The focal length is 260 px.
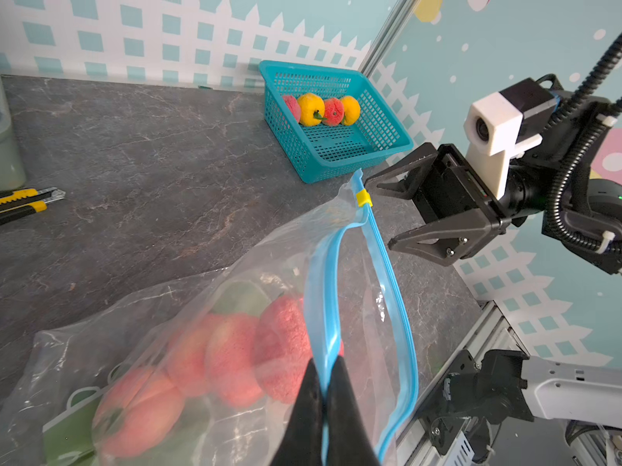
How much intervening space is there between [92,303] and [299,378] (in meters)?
0.30

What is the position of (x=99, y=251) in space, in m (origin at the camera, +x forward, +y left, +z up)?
(0.354, 0.272, -0.022)

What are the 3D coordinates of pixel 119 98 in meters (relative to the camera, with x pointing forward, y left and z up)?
(0.466, 0.330, 0.219)

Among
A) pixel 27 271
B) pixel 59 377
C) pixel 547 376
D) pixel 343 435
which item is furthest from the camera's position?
pixel 547 376

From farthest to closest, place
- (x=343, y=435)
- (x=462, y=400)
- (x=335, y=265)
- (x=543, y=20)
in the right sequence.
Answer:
(x=543, y=20) > (x=462, y=400) > (x=335, y=265) > (x=343, y=435)

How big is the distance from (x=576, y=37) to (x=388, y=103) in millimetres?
429

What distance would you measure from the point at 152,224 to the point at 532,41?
78.9 centimetres

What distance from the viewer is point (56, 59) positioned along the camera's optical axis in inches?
17.63

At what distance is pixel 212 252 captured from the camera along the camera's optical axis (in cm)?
41.7

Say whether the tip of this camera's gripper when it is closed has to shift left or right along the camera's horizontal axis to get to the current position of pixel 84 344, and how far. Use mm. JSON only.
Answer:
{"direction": "left", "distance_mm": 257}

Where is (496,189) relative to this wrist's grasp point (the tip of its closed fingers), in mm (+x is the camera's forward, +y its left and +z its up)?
(123, -158, 84)

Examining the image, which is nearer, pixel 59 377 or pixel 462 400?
pixel 59 377

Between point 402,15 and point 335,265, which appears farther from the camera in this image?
point 402,15

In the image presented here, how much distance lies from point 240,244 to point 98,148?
0.25 meters

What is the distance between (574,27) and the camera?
45.5 centimetres

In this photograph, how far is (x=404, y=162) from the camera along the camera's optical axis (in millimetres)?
252

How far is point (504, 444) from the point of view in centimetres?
49.0

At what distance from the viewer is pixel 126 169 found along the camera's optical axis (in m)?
0.42

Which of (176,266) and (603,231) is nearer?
(603,231)

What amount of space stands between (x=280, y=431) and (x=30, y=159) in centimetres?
45.2

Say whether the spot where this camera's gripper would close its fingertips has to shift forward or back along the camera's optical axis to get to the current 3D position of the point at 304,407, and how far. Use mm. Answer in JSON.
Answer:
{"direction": "back", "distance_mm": 24}

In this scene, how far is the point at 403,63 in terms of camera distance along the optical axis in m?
0.73

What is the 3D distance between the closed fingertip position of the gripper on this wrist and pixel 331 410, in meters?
0.03

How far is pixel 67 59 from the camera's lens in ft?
1.49

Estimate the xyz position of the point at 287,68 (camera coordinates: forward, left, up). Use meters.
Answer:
(0.562, 0.050, 0.336)

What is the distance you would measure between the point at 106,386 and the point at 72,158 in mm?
296

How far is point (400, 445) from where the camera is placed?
41.0 cm
